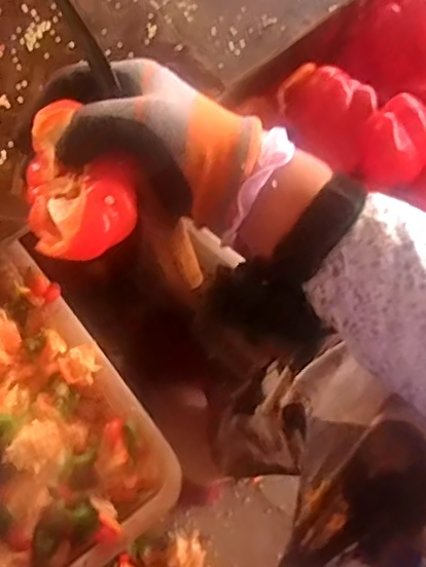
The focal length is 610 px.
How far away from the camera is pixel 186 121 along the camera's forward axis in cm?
32.4

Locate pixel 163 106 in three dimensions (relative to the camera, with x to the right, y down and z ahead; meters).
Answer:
(-0.027, -0.092, 0.317)

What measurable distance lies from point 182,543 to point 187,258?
46.7cm

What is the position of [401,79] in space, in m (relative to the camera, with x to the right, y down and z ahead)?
(0.191, -0.210, 0.665)

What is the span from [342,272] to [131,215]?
0.387ft

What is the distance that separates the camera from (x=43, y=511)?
48.0cm

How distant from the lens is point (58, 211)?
0.324 m

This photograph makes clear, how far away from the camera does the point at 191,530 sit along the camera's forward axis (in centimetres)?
77.8

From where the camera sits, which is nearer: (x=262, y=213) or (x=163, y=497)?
(x=262, y=213)

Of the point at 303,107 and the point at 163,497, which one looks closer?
the point at 163,497

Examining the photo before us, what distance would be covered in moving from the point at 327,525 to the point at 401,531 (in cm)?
4.8

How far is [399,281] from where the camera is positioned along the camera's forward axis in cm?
32.8

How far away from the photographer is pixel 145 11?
1.922 feet

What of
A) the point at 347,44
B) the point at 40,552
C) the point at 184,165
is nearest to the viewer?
the point at 184,165

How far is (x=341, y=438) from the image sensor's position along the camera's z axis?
1.372 feet

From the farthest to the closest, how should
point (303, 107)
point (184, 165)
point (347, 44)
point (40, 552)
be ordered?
point (347, 44), point (303, 107), point (40, 552), point (184, 165)

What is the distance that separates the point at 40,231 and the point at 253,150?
12.8cm

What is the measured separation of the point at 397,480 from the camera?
1.335 feet

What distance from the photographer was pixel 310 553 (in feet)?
1.440

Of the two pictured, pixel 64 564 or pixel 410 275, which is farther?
pixel 64 564

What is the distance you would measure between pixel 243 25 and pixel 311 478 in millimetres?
420

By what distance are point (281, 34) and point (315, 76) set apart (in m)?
0.052

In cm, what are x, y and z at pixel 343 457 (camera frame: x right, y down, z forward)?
(8.4, 11.6, 41.8)
